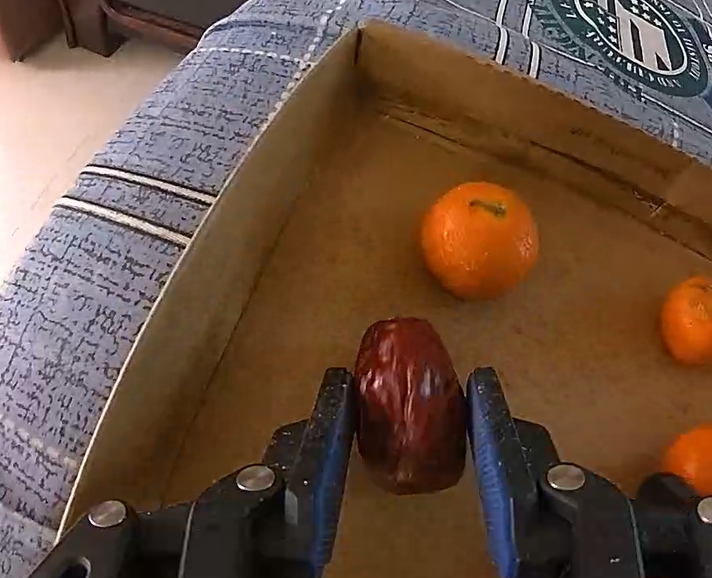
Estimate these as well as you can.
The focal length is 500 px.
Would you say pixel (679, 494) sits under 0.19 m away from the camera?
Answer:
Yep.
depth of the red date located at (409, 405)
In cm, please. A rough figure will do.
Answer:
11 cm.
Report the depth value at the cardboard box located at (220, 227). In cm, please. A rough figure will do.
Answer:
12 cm.
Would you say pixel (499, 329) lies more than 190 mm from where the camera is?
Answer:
Nope.
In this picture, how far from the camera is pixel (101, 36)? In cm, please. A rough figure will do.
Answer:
105 cm.
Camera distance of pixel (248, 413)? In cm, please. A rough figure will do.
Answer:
13 cm.
